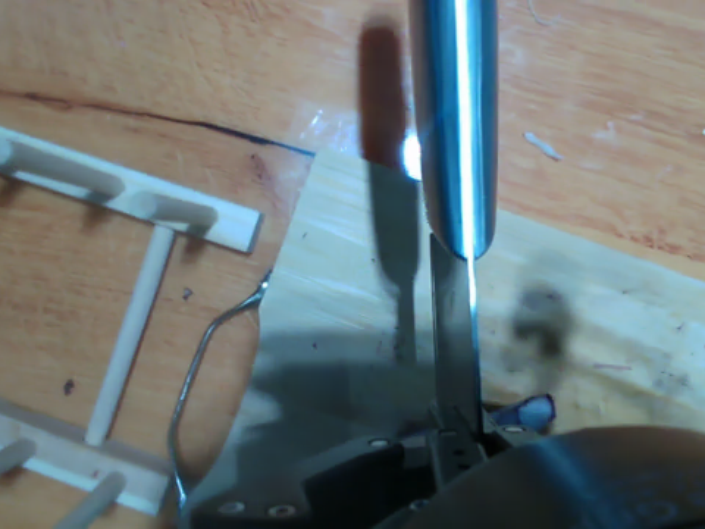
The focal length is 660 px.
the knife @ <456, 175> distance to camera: 7.0 in
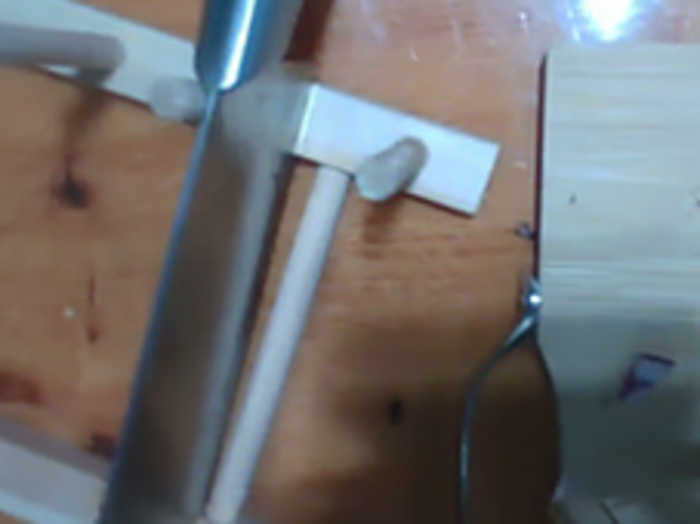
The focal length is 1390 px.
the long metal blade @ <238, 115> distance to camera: 11.8 in
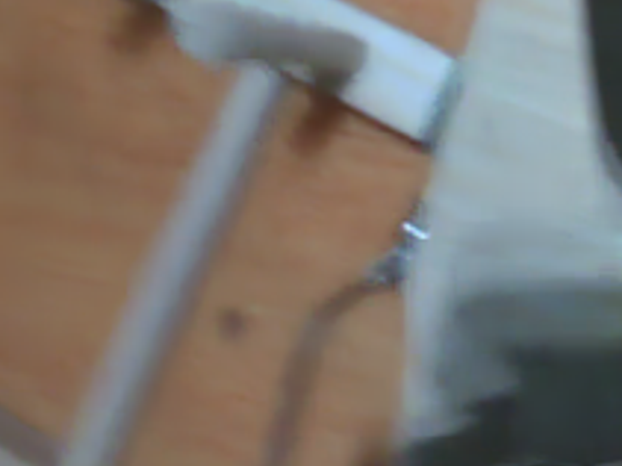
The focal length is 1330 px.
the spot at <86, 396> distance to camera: 12.8 in
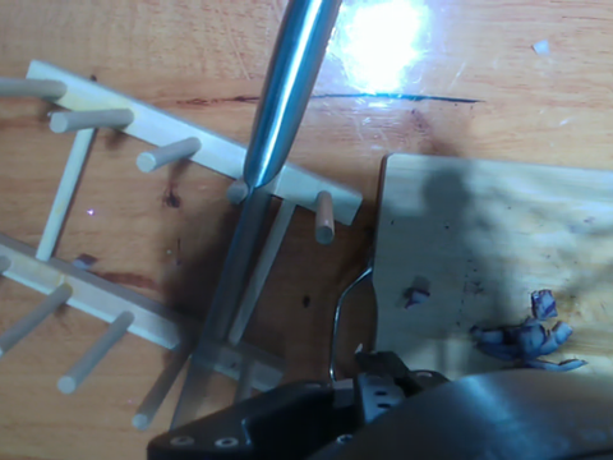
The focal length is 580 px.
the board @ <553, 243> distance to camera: 13.7 in
